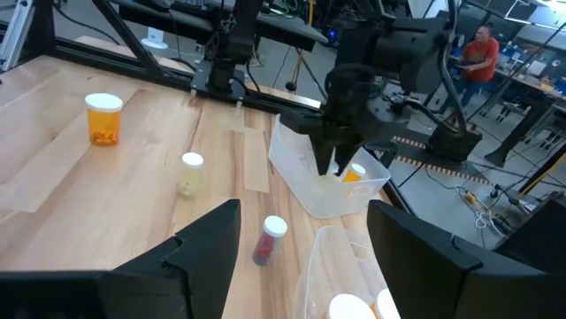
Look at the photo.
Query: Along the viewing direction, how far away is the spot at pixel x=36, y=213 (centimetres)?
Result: 30.0 cm.
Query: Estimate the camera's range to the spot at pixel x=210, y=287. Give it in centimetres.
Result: 7.3 cm.
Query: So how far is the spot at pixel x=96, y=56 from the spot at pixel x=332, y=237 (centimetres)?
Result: 61.9 cm.
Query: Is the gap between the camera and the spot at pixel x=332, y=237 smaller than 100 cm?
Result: Yes.
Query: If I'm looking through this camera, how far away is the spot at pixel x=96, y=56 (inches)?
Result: 24.3 in.
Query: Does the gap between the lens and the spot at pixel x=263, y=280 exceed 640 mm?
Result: No.
